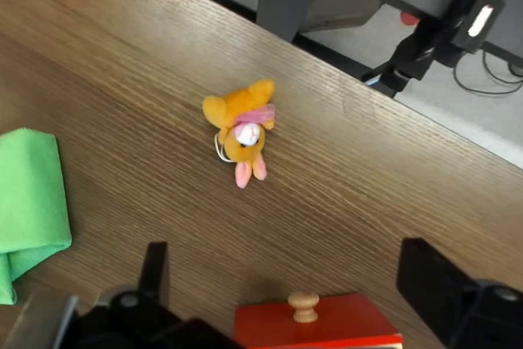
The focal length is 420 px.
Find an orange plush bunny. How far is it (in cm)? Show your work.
Position in the image: (240, 113)
Edge pixels: (236, 90), (264, 178)
Size in pixels = √((264 − 236)² + (178 − 90)²) = 92 px
Real size ≈ 7.7 cm
Distance = focal length × real size / size in pixels = 420 × 7.7 / 92 = 35.2 cm
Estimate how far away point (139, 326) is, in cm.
10.4
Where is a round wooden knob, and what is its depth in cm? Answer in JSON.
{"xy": [302, 300], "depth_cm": 34.4}
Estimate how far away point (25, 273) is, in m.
0.406
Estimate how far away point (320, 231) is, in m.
0.372
